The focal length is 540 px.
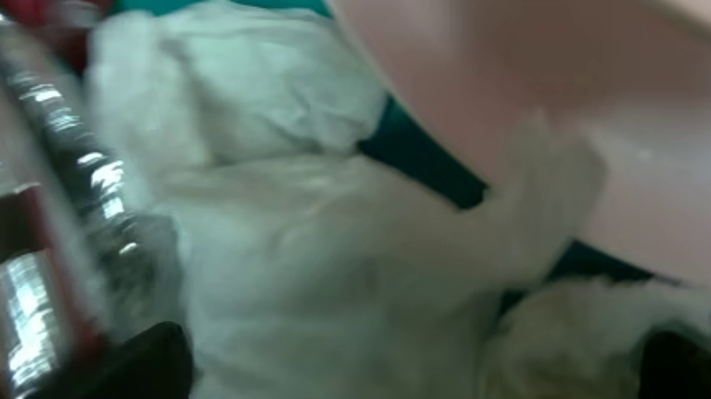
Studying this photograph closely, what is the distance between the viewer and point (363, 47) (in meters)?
0.082

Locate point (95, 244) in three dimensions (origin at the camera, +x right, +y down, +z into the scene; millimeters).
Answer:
(-42, 7, 93)

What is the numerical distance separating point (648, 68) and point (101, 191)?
93 millimetres

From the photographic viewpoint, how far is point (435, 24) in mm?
84

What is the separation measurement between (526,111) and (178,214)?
0.059m

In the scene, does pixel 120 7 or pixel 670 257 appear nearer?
pixel 670 257

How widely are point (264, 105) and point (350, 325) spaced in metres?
0.039

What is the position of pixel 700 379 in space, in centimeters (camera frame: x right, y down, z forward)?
(4.9, 2.6, 7.3)

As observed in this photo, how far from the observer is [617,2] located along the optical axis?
82 millimetres

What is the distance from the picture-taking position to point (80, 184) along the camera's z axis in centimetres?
9.3

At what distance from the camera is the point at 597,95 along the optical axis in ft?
0.277

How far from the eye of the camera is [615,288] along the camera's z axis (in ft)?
0.290

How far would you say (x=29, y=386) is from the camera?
87 millimetres

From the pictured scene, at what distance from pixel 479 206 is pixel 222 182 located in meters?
0.041

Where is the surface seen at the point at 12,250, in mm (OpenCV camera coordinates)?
(-52, 8, 88)

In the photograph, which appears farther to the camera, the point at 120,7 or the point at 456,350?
the point at 120,7

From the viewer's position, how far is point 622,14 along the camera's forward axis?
3.23 inches

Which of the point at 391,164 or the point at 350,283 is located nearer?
the point at 350,283

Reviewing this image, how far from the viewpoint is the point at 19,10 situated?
9.5cm

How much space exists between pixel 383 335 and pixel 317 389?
1.5 centimetres

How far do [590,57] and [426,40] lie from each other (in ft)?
0.091
